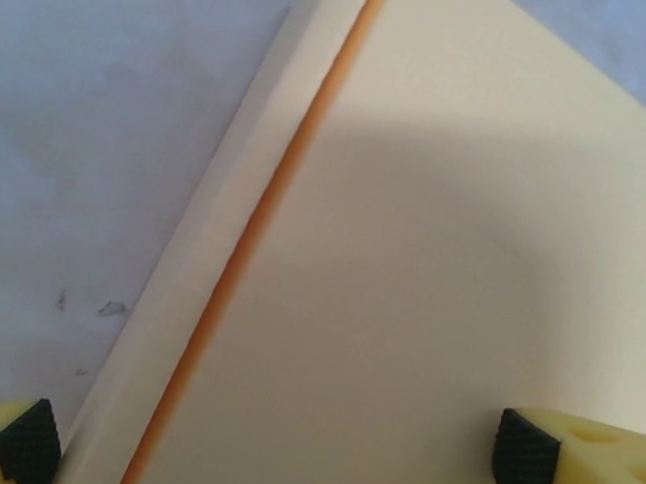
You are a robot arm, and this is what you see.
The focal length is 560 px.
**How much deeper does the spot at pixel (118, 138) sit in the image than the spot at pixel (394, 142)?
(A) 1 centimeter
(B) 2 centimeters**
B

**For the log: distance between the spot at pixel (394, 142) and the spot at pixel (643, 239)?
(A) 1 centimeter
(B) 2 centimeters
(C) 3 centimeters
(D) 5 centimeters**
D

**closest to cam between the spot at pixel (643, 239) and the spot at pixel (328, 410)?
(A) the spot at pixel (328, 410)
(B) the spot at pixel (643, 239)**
A

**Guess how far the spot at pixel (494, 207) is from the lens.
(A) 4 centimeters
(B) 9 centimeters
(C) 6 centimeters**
B

